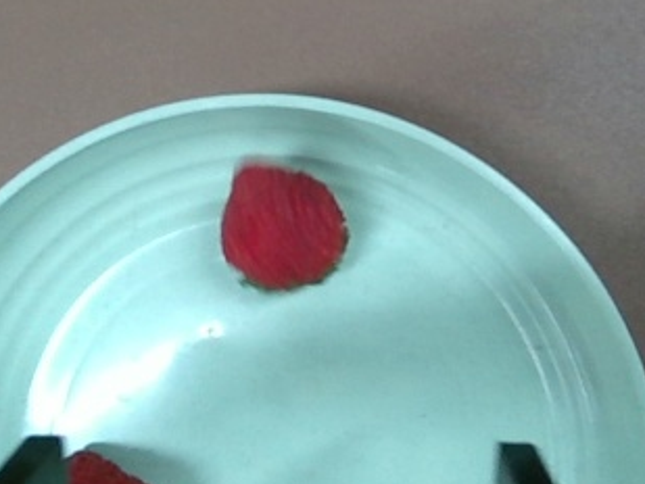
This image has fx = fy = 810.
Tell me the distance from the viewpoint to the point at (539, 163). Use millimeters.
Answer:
223
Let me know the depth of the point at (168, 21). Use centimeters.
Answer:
22.8
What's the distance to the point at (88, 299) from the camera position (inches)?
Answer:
8.8
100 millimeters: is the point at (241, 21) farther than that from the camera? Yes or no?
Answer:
Yes
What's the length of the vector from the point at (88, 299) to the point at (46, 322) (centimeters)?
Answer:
1.3
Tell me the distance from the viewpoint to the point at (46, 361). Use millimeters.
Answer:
224
